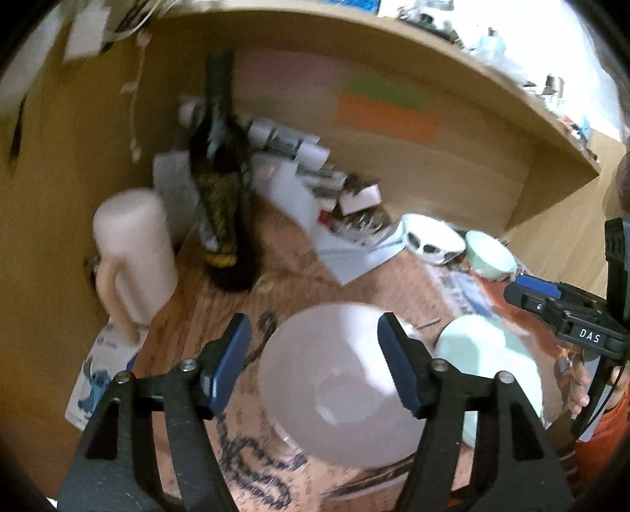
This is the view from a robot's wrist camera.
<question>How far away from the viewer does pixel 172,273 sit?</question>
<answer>Approx. 235 mm.</answer>
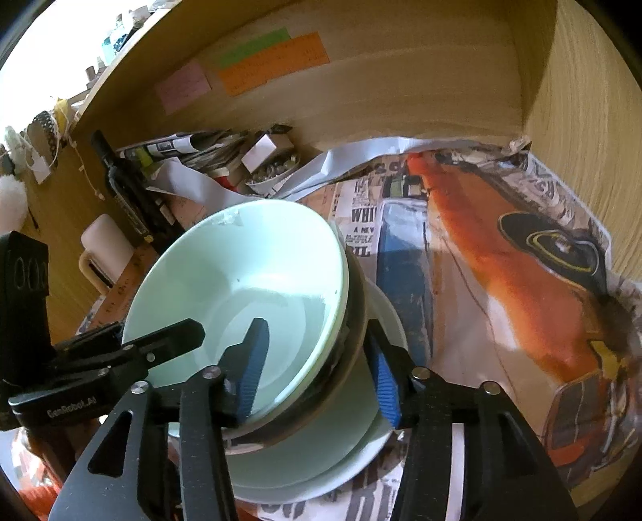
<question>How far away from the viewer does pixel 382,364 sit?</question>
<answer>Approx. 87 mm.</answer>
